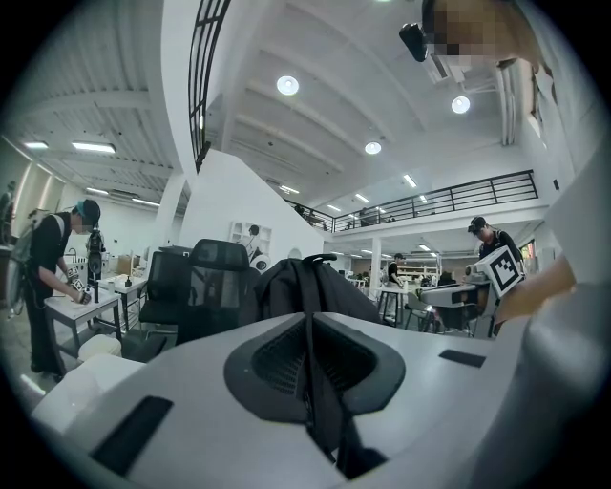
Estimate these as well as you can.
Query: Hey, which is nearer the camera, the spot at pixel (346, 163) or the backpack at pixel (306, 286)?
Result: Pretty sure it's the backpack at pixel (306, 286).
